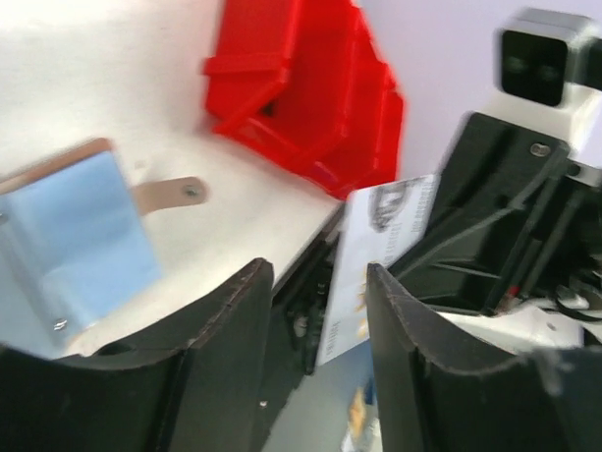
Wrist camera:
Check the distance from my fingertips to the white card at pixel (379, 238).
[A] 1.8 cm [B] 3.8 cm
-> B
